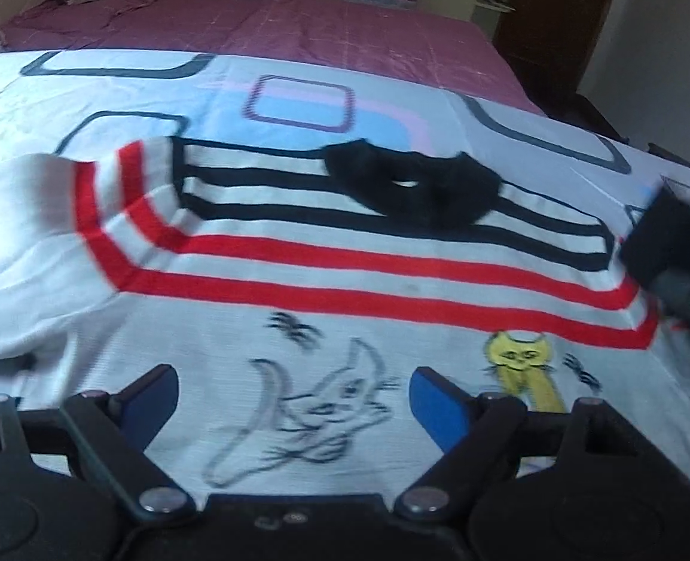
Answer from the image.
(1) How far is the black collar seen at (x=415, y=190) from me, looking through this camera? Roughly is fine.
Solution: Maybe 346 mm.
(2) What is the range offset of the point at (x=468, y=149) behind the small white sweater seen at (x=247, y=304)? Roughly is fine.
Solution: That's about 180 mm.
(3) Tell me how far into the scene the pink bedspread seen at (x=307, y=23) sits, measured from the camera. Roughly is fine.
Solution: That's 1349 mm.
